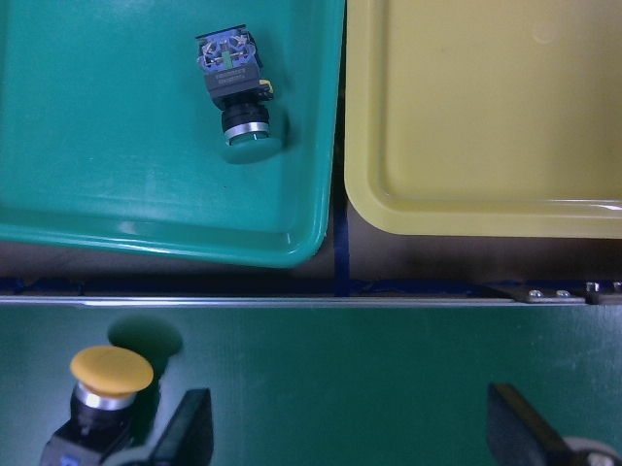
[request] In which direction and by how much should the end effector translate sideways to align with the yellow tray at (484, 104)?
[a] 0.10 m left [b] 0.10 m right
[reply] b
[request] Up or down, and how much, to bring the fingers in line with the yellow tray at (484, 104) in the wrist camera picture?
[a] 0.13 m down [b] 0.13 m up
[reply] b
[request] How far does the TCP still need to travel forward to reach the level of the yellow tray at (484, 104)?
[a] 0.28 m [b] 0.15 m
[reply] b
